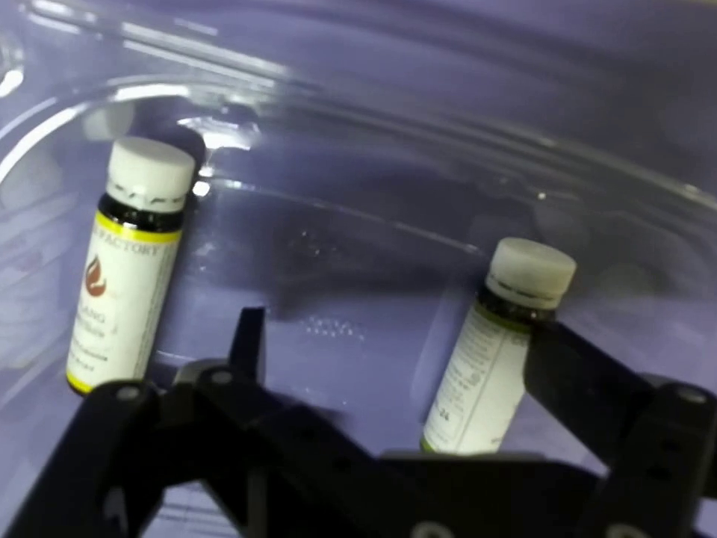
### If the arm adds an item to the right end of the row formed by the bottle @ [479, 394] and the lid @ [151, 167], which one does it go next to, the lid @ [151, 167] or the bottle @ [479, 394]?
the bottle

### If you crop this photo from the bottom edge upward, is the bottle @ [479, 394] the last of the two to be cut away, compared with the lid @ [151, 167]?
no

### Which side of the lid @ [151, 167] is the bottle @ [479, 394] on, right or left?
right

